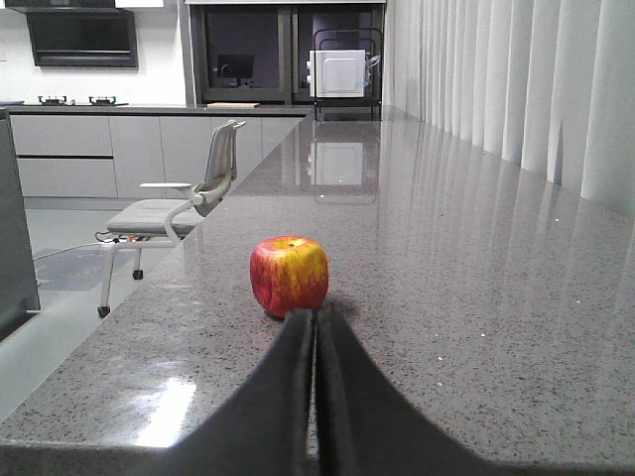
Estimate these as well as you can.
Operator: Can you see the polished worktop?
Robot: Yes.
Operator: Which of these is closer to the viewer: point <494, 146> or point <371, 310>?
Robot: Point <371, 310>.
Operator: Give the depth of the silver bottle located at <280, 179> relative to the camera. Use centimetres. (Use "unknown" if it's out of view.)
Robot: unknown
